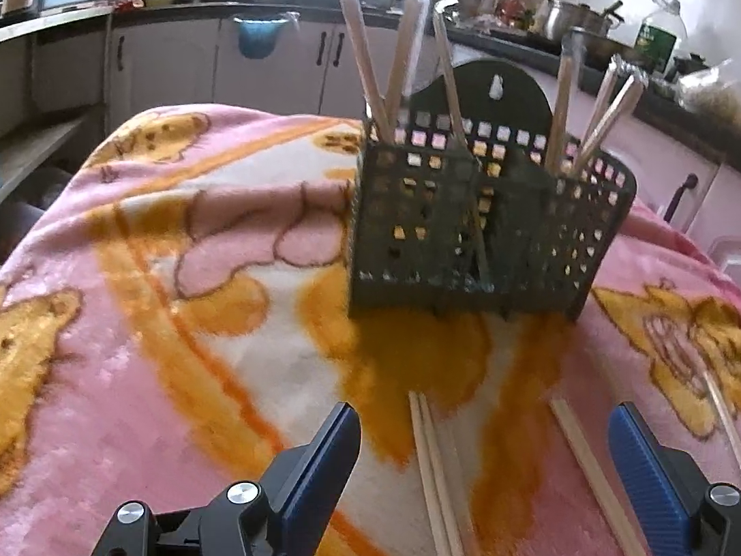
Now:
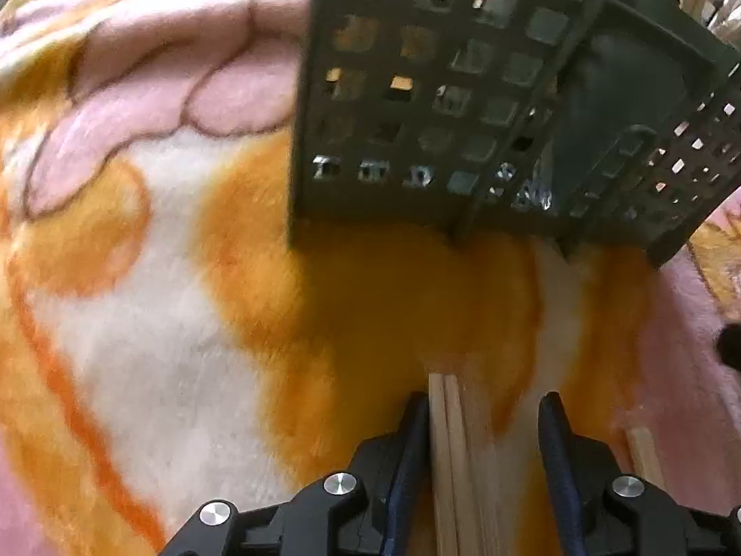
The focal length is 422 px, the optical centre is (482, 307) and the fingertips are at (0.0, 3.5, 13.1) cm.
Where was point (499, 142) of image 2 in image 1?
[449, 254]
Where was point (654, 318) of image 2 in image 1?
[572, 350]
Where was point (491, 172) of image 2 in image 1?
[449, 272]
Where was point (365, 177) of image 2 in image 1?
[386, 279]
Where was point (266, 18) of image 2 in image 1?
[313, 198]
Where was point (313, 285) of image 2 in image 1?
[363, 335]
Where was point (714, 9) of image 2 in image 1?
[576, 146]
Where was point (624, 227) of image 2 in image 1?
[537, 295]
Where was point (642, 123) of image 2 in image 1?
[521, 229]
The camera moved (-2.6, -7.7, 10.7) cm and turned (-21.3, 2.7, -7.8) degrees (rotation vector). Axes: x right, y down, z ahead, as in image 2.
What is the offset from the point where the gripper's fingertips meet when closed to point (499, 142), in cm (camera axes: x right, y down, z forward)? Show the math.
Same point in image 1: (449, 254)
Lens distortion: too large to triangulate
Estimated depth: about 11.8 cm
Right of the camera: about 0.5 cm
Down from the camera: about -4.9 cm
Offset = (right, down, depth) - fingertips = (0.5, -4.9, 11.8) - (0.0, 3.5, 13.1) = (0.5, -8.4, -1.3) cm
Between the fingers? no
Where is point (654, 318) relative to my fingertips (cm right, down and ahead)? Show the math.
Same point in image 1: (572, 350)
Lens distortion: small
Corrected for the turn = (572, 350) rotated by (21.3, -2.7, 7.8) degrees = (558, 202)
Parallax in y = 202 - 318 = -116 px
Pixels from centre = 202 - 307 = -105 px
Depth = (focal length * move down - pixels from centre * move ahead) / parallax = (422 * (-7.7) - (-105) * 10.7) / (-116) = (-3249.4 - (-1123.5)) / (-116) = -2125.9 / (-116) = 18.3 cm
Right of the camera: about 8.0 cm
Down from the camera: about 0.6 cm
Offset = (right, down, depth) - fingertips = (8.0, 0.6, 18.3) - (0.0, 3.5, 13.1) = (8.0, -2.9, 5.2) cm
Between the fingers? no
